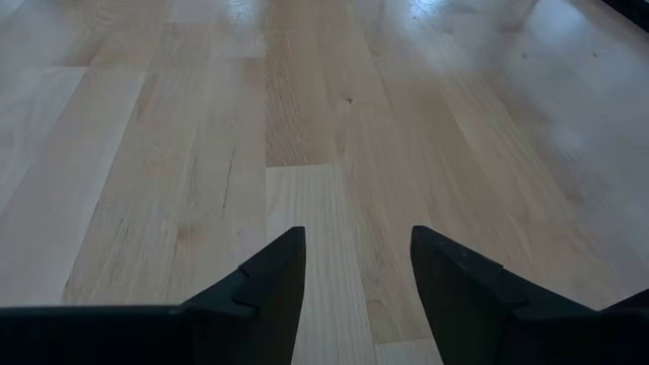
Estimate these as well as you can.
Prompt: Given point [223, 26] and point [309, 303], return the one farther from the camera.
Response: Between point [223, 26] and point [309, 303], the one lying at greater depth is point [223, 26].

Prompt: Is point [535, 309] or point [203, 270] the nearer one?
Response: Measured from the camera, the closer of point [535, 309] and point [203, 270] is point [535, 309].

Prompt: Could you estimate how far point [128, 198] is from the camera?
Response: The distance from the camera to point [128, 198] is 173 mm.

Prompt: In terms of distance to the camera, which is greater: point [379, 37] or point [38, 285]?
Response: Ranking point [379, 37] and point [38, 285] by depth, the farther comes out as point [379, 37].

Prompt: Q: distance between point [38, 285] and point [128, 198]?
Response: Taking depth into account, point [38, 285] and point [128, 198] are 52 mm apart.

